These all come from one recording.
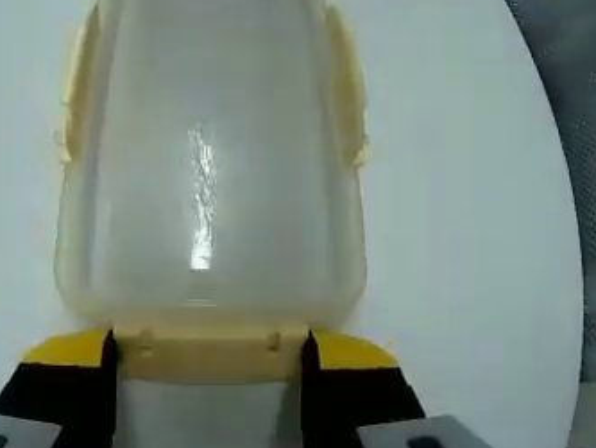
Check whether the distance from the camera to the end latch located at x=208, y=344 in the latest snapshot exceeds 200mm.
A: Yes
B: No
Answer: B: No
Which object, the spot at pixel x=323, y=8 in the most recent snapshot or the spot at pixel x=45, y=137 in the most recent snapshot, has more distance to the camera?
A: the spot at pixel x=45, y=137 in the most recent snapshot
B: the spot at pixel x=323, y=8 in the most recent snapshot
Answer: B: the spot at pixel x=323, y=8 in the most recent snapshot
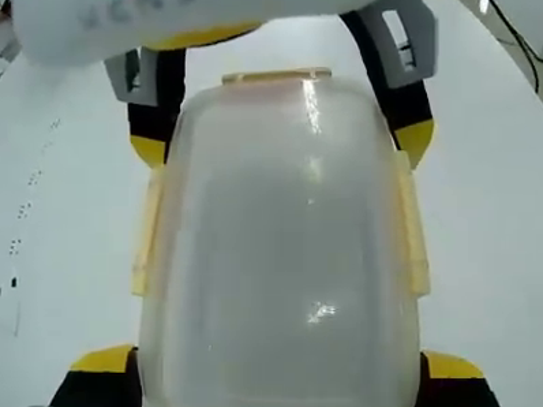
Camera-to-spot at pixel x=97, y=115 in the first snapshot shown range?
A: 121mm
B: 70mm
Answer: A: 121mm
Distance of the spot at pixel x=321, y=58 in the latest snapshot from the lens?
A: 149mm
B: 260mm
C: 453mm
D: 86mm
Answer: B: 260mm
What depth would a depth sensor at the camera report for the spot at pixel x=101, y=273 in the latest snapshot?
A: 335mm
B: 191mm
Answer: B: 191mm
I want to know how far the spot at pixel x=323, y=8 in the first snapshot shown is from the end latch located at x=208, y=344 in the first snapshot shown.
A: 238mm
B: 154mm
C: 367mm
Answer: B: 154mm
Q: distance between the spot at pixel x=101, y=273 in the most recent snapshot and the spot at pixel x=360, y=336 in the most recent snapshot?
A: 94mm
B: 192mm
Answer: B: 192mm
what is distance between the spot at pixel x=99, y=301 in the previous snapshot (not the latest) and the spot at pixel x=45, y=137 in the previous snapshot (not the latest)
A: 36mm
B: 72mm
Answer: B: 72mm
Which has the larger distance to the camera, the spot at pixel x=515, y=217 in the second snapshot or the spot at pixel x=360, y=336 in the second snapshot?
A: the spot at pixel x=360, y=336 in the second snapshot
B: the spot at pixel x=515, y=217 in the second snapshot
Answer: B: the spot at pixel x=515, y=217 in the second snapshot
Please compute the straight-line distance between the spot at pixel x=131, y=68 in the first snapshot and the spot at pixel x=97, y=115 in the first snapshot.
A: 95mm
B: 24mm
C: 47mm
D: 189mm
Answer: B: 24mm
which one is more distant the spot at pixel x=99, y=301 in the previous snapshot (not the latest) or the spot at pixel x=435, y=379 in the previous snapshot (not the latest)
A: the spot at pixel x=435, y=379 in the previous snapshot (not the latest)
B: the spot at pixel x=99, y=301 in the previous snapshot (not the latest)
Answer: A: the spot at pixel x=435, y=379 in the previous snapshot (not the latest)
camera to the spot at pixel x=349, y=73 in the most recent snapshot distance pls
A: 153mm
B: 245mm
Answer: B: 245mm
